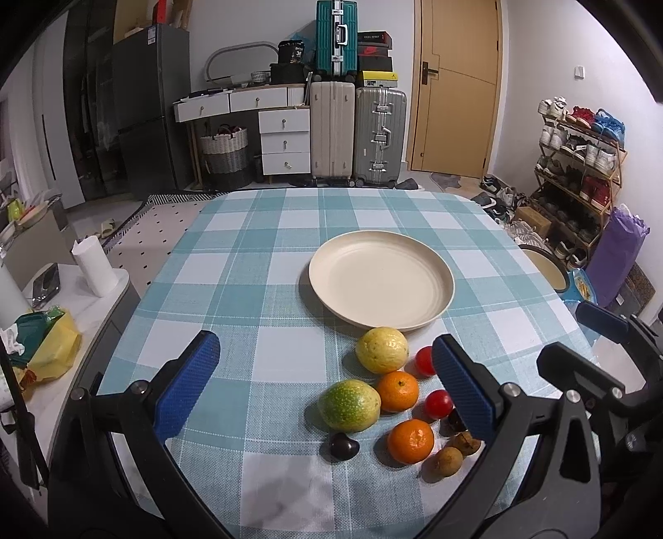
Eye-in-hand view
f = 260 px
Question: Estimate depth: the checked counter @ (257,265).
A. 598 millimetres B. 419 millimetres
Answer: B

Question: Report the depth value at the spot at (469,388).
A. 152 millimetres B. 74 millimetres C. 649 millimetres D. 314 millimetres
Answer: B

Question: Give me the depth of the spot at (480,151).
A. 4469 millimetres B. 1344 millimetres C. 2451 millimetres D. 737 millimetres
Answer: C

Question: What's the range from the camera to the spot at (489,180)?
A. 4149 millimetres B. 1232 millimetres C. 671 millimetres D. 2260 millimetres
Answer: D

